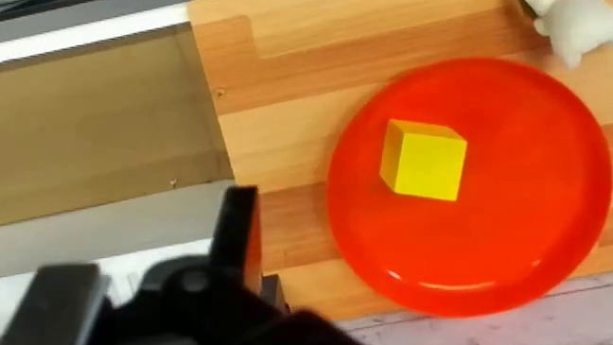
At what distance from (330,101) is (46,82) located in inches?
9.70

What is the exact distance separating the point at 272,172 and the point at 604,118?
0.745 feet

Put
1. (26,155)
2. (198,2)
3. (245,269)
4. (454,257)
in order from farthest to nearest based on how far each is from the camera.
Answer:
(26,155) → (454,257) → (198,2) → (245,269)

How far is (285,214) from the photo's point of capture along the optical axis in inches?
19.56

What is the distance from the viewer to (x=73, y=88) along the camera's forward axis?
56.4 centimetres

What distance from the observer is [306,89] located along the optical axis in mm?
461

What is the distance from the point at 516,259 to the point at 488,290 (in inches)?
1.15

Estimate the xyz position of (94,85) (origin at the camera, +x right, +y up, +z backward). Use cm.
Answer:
(-17.0, 7.0, -56.2)

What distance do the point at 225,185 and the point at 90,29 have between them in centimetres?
16.6

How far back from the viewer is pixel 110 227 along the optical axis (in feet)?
1.88

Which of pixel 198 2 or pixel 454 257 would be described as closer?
pixel 198 2

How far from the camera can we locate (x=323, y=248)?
50.5 centimetres

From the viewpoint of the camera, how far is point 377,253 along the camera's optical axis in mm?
499

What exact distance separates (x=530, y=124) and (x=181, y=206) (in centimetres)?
27.9

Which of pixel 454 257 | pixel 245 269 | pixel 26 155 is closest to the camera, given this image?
pixel 245 269

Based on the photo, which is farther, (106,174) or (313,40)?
(106,174)

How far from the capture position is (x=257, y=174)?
487mm

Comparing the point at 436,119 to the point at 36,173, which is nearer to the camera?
the point at 436,119

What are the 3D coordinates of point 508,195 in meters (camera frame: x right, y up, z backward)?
(0.140, -0.016, -0.476)

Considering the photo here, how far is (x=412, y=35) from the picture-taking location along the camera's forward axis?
443mm

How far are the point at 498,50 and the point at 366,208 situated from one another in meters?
0.14

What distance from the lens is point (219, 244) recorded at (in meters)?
0.13

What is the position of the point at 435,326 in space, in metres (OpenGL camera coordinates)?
(0.090, -0.107, -0.488)
